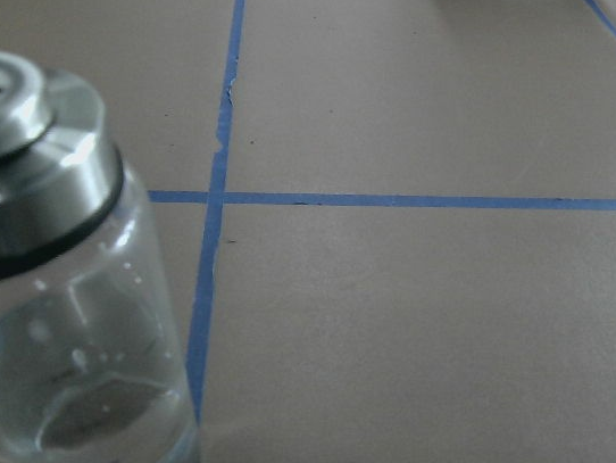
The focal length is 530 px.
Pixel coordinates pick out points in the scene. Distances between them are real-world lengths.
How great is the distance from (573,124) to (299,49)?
24.2 cm

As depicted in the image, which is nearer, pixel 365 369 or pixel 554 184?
pixel 365 369

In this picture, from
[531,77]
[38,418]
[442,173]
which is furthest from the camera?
[531,77]

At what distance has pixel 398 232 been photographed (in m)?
0.322

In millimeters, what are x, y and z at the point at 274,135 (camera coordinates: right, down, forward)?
(-24, -69, 380)

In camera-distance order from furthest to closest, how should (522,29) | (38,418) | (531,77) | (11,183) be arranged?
(522,29), (531,77), (38,418), (11,183)

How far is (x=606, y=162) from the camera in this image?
1.280ft

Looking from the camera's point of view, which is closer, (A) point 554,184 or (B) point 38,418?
(B) point 38,418

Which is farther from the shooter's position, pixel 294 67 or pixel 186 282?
pixel 294 67

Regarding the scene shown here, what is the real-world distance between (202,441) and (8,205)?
0.146 m

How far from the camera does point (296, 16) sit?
51.8 cm

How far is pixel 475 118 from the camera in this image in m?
0.416

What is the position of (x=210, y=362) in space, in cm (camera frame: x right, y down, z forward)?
(-4.6, 6.2, 25.2)

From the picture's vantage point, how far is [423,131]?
0.399 metres

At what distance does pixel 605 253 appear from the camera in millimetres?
324

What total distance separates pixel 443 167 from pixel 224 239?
16.6cm

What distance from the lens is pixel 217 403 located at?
238 mm

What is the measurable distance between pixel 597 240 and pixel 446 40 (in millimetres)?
267

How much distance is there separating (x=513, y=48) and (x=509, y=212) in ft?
0.801

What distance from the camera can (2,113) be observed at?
0.390ft

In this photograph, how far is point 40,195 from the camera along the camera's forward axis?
0.395ft

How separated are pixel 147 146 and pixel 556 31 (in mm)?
442

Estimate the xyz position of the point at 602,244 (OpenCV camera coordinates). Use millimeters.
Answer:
(188, 8, 330)
